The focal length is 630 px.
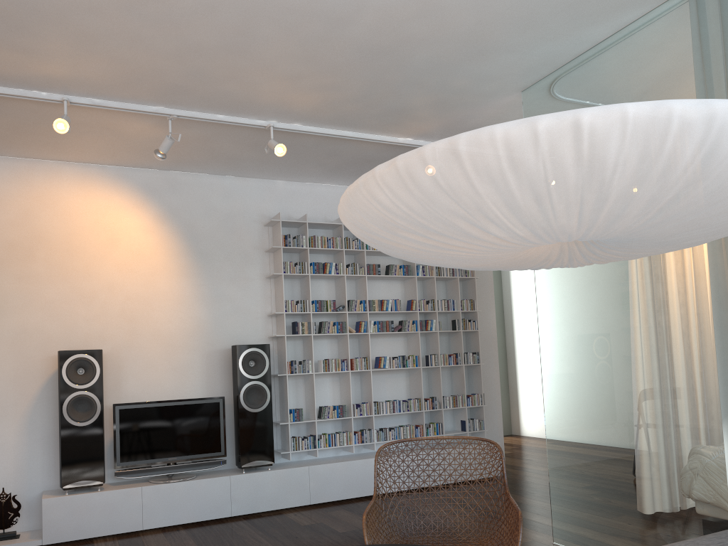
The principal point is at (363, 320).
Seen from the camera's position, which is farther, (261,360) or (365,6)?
(261,360)

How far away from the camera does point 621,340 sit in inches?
129

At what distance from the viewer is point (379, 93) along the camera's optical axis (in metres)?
3.89

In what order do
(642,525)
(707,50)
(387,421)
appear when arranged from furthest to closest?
(387,421)
(642,525)
(707,50)

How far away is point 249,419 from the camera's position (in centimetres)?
494

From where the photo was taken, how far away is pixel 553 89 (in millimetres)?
3708

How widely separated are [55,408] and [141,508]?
0.99 metres

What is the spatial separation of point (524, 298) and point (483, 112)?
4.99 m

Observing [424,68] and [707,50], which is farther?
[424,68]

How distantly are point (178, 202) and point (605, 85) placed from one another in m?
3.36

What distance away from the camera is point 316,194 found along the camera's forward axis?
5.71m

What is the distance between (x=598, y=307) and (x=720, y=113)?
7.20 feet

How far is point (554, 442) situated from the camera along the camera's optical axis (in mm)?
3739

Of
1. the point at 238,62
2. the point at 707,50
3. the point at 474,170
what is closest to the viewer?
the point at 474,170

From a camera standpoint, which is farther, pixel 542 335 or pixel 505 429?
pixel 505 429

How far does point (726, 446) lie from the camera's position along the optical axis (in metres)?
2.78

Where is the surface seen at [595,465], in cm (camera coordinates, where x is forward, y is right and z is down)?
(346, 127, 80)

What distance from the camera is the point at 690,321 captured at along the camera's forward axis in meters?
2.92

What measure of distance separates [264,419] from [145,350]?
108 centimetres

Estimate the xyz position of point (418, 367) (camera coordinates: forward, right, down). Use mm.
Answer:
(5759, 498, 436)

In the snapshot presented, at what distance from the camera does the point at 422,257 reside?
2.08 meters

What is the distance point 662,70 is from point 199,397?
3.92 metres

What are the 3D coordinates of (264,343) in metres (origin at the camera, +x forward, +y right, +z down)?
(5.38, -0.86, 0.19)
